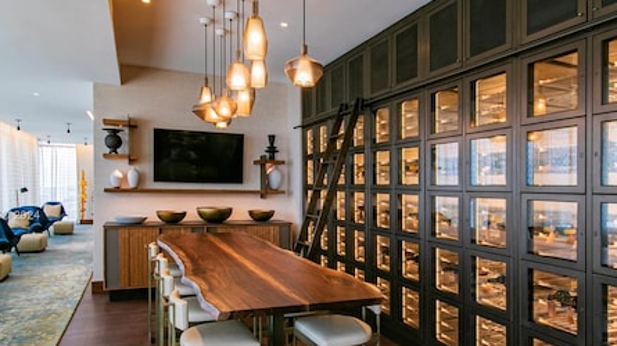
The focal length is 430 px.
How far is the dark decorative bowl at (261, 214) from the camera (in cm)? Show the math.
Endpoints: (248, 213), (275, 213)
True span ≈ 38.8 cm
Span in the image = 275 - 248 = 27 px
Depth = focal length · true span / span in the image = 430 · 38.8 / 27 = 617.9 cm
